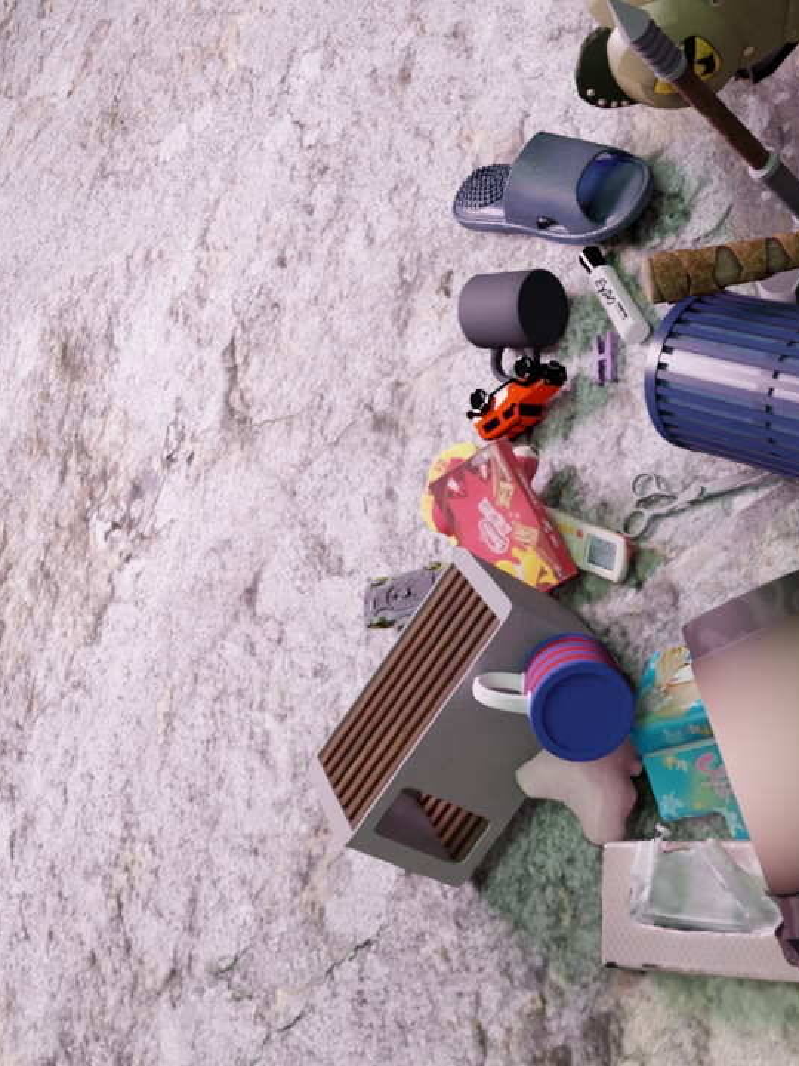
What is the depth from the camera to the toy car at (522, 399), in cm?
123.4
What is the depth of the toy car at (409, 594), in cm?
124.9
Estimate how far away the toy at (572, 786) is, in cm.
104.5
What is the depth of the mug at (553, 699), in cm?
98.9
